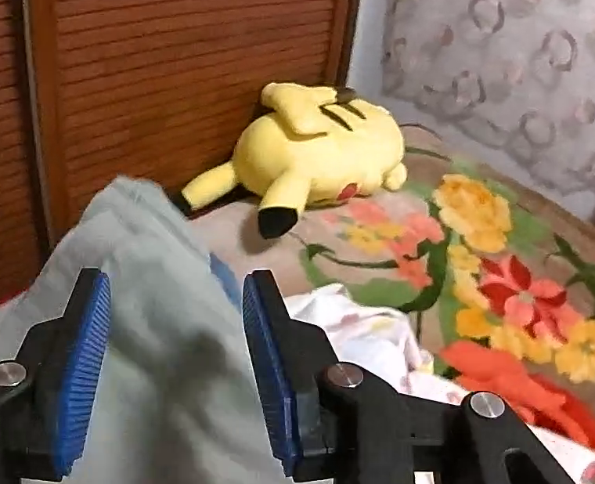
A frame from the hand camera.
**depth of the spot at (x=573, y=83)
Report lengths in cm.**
150.4 cm

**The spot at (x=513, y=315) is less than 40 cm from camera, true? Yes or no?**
no

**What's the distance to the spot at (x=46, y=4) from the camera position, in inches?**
21.0 in

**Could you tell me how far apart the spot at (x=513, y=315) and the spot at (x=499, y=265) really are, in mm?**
131 mm

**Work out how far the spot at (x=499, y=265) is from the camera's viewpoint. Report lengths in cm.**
88.9 cm

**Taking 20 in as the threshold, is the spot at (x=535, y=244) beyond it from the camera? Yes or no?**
yes

